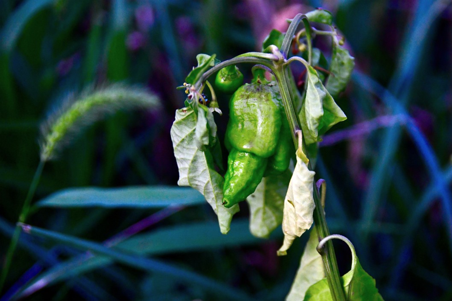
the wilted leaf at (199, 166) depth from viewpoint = 30.5 centimetres
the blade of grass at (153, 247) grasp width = 1.7 centimetres
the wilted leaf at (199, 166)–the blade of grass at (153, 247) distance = 21.4 centimetres
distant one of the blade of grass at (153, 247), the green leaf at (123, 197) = the blade of grass
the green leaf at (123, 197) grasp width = 1.2 centimetres
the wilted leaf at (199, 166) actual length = 6.4 centimetres
